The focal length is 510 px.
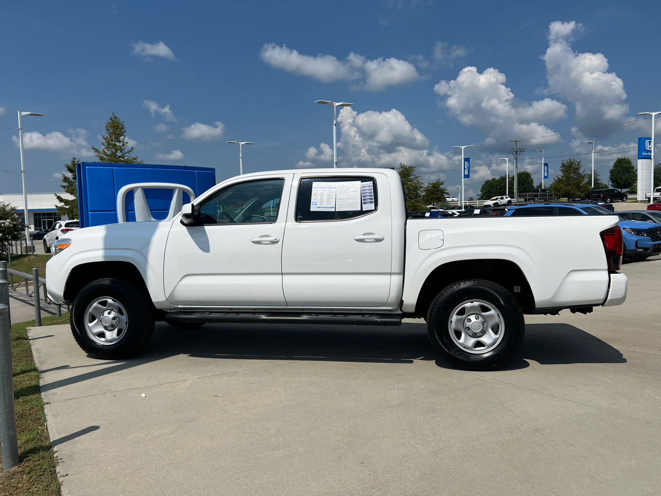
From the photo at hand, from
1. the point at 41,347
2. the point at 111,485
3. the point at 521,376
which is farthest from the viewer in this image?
the point at 41,347

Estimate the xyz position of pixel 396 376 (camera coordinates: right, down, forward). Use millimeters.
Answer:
(620, 1208, 4809)

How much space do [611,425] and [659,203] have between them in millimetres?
48084

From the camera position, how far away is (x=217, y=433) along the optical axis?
358cm

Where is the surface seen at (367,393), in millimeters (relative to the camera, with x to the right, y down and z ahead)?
(318, 1235, 4344)

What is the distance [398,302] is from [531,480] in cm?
225

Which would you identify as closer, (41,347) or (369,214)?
(369,214)

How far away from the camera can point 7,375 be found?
3.01 metres

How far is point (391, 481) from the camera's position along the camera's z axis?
2.91 m

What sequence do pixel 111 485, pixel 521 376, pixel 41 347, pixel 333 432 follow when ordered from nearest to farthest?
pixel 111 485
pixel 333 432
pixel 521 376
pixel 41 347

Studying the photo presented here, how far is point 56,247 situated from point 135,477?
3.69 metres

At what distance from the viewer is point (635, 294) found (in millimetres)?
9727

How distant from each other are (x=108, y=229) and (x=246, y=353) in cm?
201

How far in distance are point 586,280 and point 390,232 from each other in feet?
6.00

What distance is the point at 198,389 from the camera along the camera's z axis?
14.8 ft

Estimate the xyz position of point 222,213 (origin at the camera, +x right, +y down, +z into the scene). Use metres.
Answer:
(-1.11, -0.36, 5.29)

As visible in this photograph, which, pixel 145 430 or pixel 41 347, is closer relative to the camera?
pixel 145 430

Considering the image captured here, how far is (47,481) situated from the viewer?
9.64ft

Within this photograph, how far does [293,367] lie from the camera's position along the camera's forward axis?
514 cm

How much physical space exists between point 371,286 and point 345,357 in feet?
3.49

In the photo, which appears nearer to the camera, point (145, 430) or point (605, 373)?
point (145, 430)

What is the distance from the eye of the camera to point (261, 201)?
5223 mm

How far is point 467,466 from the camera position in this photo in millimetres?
3068
